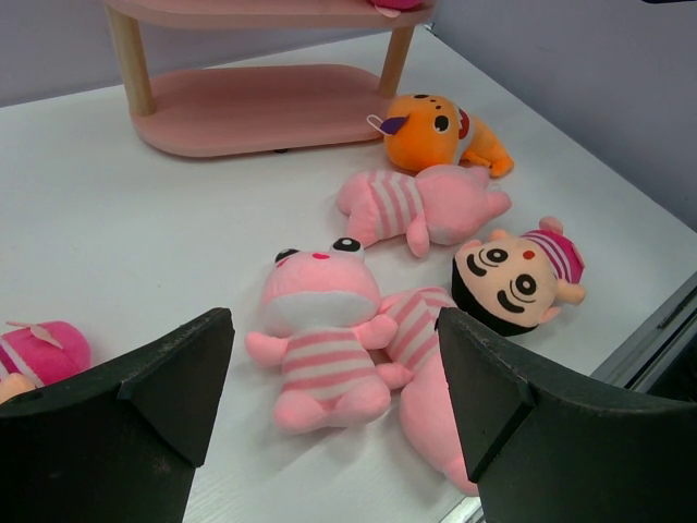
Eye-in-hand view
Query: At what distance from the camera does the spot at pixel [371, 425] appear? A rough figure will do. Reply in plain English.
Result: That's 400 mm.
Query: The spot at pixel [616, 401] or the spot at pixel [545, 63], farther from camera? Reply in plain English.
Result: My answer is the spot at pixel [545, 63].
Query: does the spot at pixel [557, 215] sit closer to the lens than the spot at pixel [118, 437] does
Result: no
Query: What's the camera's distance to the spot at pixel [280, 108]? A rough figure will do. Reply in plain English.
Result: Roughly 608 mm.
